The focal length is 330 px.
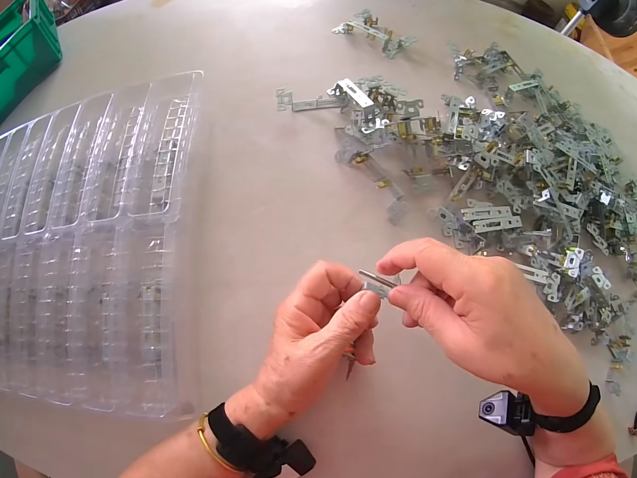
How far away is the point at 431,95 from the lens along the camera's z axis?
1.364ft

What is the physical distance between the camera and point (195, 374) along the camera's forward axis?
0.31 meters

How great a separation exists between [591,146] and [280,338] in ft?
1.61

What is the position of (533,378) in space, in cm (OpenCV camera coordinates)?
(13.5, 8.4, 16.2)

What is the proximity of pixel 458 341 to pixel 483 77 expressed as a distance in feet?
1.41

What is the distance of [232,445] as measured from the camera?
0.23 metres

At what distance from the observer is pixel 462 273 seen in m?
0.19

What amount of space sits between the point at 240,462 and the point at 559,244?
1.406 feet

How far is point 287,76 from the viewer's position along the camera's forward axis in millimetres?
419

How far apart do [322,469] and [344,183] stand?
30.8 centimetres

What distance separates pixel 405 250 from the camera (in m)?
0.22

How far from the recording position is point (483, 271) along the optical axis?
181mm

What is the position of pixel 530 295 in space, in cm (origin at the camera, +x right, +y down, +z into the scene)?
(13.7, 3.3, 18.1)

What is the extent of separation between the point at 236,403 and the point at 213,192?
23.4 cm

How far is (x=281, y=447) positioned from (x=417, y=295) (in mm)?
185

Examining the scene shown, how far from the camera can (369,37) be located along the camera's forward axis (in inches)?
17.20

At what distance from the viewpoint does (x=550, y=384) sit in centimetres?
16.2

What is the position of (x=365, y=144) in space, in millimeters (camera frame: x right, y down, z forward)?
(51, -108, 364)
